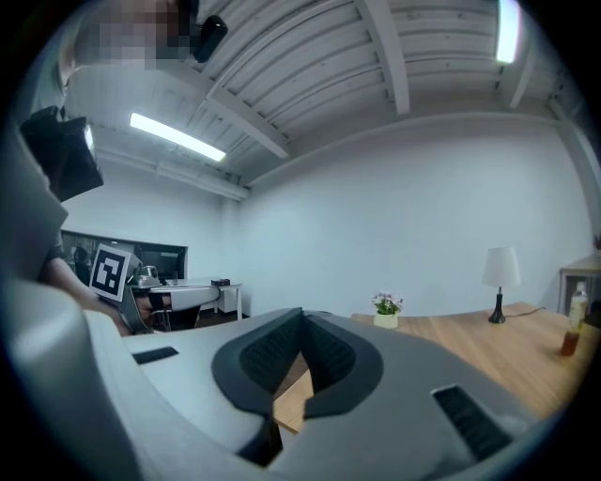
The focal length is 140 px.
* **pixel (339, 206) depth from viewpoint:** 1.54 m
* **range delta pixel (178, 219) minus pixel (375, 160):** 0.77 m
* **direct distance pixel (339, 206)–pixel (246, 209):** 1.82 m
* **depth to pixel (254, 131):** 1.45 m
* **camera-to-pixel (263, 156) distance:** 2.29 m
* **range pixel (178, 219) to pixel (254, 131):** 2.02 m
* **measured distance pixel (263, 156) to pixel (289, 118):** 0.91 m
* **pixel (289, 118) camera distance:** 1.55 m
